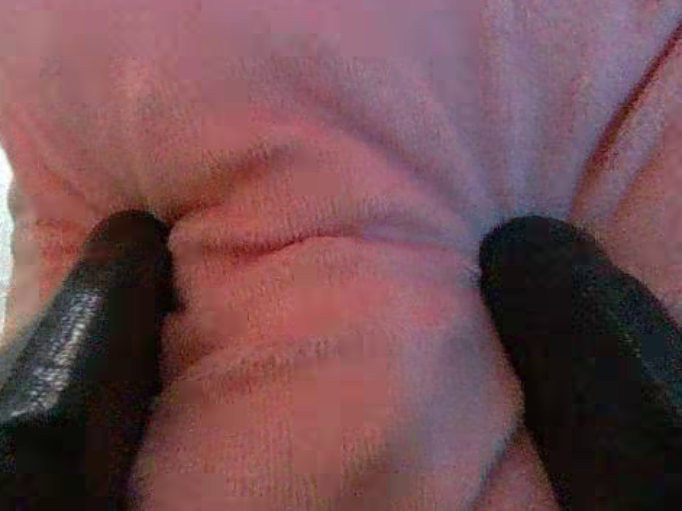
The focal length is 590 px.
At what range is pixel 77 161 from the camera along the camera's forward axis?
0.091 m

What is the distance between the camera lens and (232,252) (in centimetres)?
8.0

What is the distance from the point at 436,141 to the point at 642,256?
0.116 ft

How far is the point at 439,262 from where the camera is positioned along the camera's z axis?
0.085 meters

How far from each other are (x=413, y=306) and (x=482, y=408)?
0.050 ft

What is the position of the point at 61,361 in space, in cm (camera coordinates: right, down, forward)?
(-3.0, 1.1, 6.3)

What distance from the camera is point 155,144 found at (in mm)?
79

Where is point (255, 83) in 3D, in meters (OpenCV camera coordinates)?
(-0.011, -0.022, 0.074)

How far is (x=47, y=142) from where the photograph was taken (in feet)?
0.307

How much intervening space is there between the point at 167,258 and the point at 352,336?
0.032 metres

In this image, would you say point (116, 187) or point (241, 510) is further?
point (116, 187)

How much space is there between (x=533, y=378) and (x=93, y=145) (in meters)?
0.071

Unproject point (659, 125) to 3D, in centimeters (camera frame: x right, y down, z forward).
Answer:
(4.6, -1.9, 8.7)

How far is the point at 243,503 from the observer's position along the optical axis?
0.208ft

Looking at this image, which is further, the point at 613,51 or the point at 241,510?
the point at 613,51

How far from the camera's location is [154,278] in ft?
0.270

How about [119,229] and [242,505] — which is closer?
[242,505]

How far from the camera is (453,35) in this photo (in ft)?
0.260

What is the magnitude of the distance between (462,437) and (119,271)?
49 millimetres

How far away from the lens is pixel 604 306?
74 mm

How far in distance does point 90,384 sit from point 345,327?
2.9 centimetres
